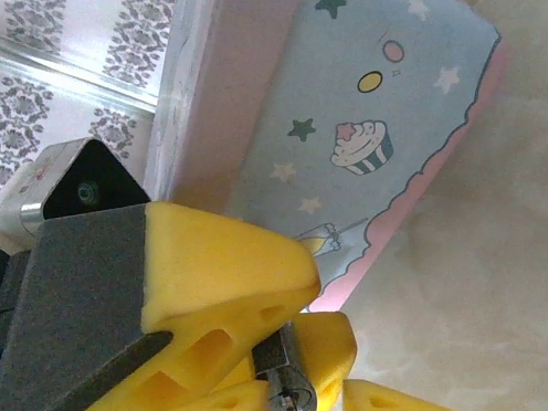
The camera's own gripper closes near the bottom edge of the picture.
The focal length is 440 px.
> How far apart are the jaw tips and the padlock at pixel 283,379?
0.007 metres
